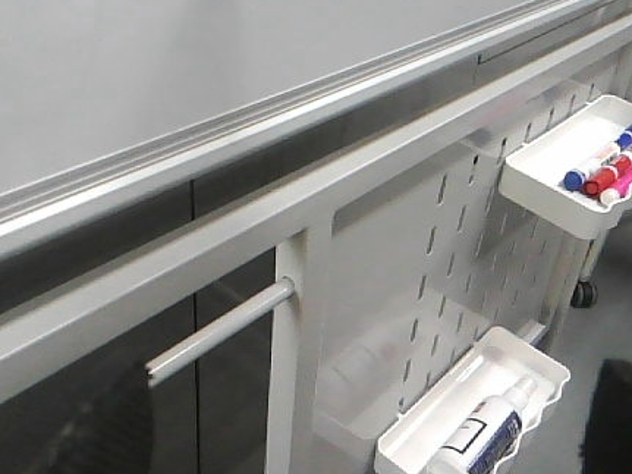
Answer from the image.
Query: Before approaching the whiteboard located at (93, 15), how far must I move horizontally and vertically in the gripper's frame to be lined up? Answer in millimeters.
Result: 81 millimeters to the left, 47 millimeters up.
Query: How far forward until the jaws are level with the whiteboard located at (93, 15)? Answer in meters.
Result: 0.124 meters.
